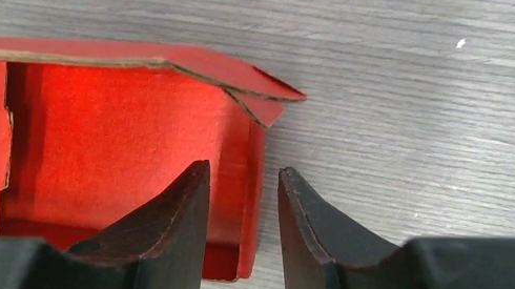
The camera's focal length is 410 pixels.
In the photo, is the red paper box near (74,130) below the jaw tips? no
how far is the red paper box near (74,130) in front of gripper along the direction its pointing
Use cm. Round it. 4 centimeters
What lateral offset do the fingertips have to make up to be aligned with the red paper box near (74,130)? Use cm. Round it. left: 8 centimeters
